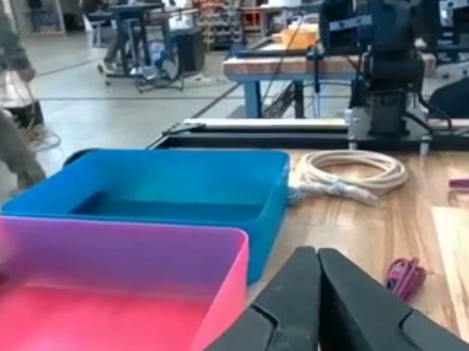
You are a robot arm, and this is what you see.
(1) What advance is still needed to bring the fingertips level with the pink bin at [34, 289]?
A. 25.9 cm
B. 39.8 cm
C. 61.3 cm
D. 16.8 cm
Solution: A
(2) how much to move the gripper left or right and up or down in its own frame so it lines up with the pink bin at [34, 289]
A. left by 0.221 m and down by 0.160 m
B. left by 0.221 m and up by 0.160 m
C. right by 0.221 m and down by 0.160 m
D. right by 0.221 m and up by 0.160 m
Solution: A
